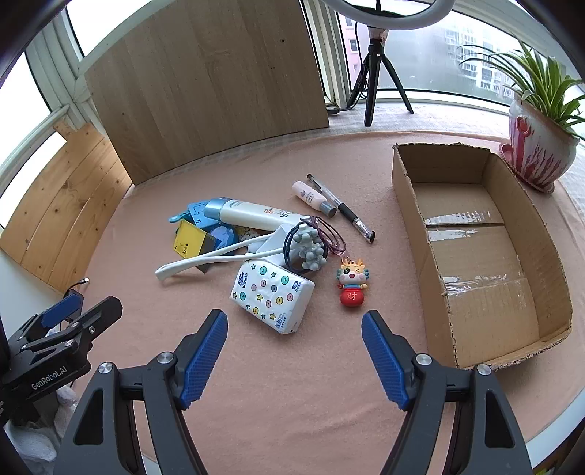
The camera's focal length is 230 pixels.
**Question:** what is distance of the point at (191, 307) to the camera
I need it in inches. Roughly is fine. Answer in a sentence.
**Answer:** In camera coordinates, the point at (191, 307) has a depth of 10in.

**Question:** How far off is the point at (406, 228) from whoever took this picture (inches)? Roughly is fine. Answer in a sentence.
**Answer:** The range from the camera to the point at (406, 228) is 10in.

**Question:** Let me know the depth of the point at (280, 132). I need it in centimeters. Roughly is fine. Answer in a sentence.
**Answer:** The camera is separated from the point at (280, 132) by 43cm.

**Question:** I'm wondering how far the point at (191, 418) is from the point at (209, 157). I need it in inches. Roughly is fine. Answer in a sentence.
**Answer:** From the point at (209, 157) to the point at (191, 418) it is 19in.

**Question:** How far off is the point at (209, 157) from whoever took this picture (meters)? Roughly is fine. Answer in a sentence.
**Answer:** From the lens, the point at (209, 157) is about 0.46m away.

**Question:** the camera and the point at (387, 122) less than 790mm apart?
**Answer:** Yes.

